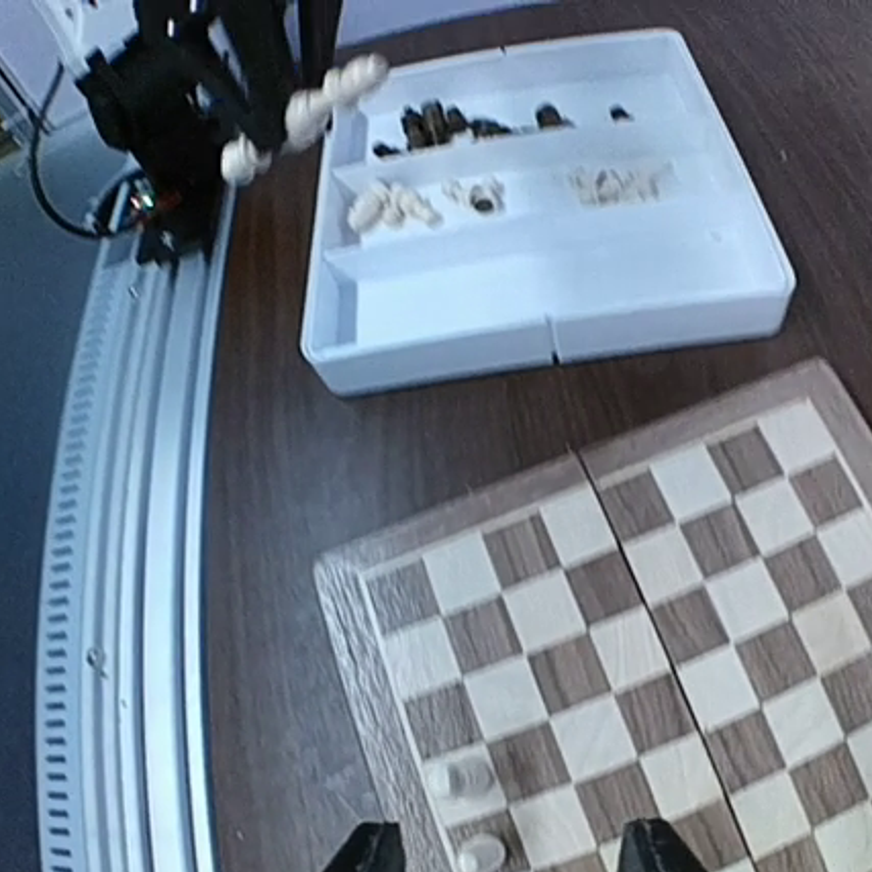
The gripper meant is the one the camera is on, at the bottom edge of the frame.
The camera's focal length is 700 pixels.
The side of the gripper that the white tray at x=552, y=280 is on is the right.
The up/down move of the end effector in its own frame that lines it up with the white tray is 4 cm up.
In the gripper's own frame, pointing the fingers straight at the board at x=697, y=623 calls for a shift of 8 cm right and 9 cm down.
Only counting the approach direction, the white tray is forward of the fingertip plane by 36 cm.
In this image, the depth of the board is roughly 29 cm.
